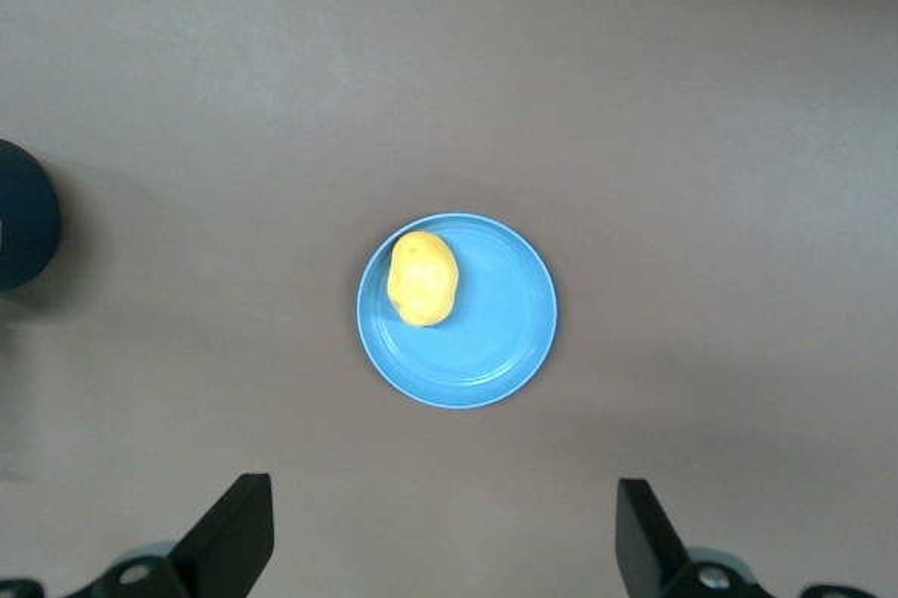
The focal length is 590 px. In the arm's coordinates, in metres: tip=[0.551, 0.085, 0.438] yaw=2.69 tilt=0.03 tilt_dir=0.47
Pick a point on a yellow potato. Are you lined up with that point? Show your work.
Yellow potato: pixel (421, 280)
Going straight down, the gripper lands at: (482, 273)
Gap right in the picture ≈ -0.056 m
Gap up in the picture ≈ 0.001 m
Picture right, in the arm's axes = (cos(yaw), sin(yaw)) = (cos(2.69), sin(2.69)) = (-0.900, 0.436)
Picture up, in the arm's axes = (-sin(yaw), cos(yaw)) = (-0.436, -0.900)
Move = gap right × picture right + gap up × picture up = -0.056 × (-0.900, 0.436) + 0.001 × (-0.436, -0.900) = (0.050, -0.025) m
Target = tip + move = (0.551, 0.085) + (0.050, -0.025) = (0.601, 0.060) m
Distance to move = √(0.050² + (-0.025)²) = 0.056 m
Lined up (within 0.02 m)? 0.056 ≥ 0.02, so no
